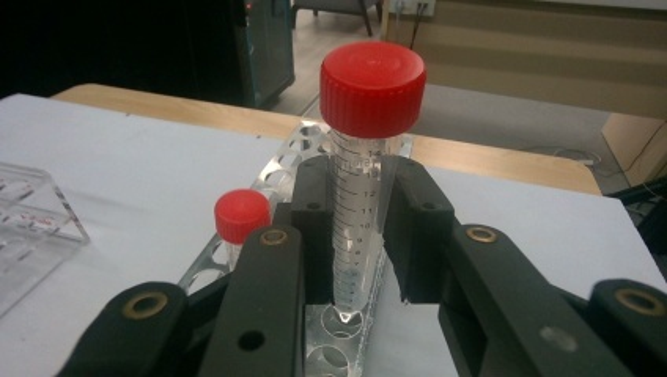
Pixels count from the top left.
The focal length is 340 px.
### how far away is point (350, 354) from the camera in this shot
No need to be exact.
The range from the camera to point (350, 354) is 148 mm.

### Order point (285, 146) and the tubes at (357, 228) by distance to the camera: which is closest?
Comparing point (285, 146) with the tubes at (357, 228), the nearer to the camera is the tubes at (357, 228).

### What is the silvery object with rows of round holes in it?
It is a metal rack for holding tubes.

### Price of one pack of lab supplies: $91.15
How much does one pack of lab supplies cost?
One pack of lab supplies costs $91.15.

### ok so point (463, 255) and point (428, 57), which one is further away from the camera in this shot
Given point (463, 255) and point (428, 57), the farther one from the lens is point (428, 57).

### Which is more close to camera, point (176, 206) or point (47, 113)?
Of point (176, 206) and point (47, 113), the lower depth value goes to point (176, 206).

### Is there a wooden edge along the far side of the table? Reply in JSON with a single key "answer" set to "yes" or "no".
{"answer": "yes"}

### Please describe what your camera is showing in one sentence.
A dark gripper is holding a clear, red-capped tube above a perforated metal rack on a white-topped table, with another red-capped tube nearby and part of a clear plastic rack at the left.

